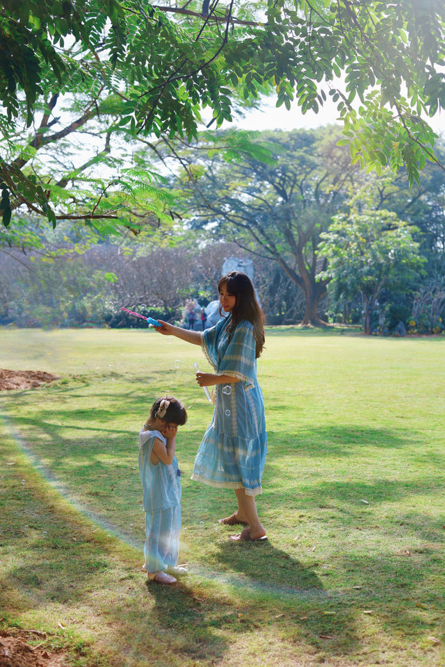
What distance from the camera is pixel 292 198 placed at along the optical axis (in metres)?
37.1

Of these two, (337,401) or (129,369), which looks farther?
(129,369)

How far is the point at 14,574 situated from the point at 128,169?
3.78 m

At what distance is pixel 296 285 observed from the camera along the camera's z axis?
42.7 metres

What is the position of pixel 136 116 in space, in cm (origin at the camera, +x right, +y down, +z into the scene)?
(-60, -152, 458)

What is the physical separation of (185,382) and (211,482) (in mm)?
8462

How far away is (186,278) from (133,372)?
27.5 m

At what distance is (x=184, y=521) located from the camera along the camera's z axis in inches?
184

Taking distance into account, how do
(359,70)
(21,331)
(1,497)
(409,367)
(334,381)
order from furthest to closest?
(21,331)
(409,367)
(334,381)
(1,497)
(359,70)

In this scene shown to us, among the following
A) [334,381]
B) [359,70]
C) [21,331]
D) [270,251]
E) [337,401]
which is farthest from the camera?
[270,251]

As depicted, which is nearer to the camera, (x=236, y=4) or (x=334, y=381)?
(x=236, y=4)

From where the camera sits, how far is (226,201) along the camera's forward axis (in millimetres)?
36781

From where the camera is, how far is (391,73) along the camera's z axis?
425 cm

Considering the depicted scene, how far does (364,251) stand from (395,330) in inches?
155

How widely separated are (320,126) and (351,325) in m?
11.6

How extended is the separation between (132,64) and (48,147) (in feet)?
17.7

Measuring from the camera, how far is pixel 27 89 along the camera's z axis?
3.29 meters

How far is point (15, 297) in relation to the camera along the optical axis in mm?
30422

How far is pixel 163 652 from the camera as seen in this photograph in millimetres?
2836

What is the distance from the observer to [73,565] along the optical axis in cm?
380

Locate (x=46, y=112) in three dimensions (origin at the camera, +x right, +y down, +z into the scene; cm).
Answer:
(-236, -296, 880)

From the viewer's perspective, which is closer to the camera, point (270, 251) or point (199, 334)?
point (199, 334)

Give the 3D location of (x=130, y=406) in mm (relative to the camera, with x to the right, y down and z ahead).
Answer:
(-1378, 1097, 9812)
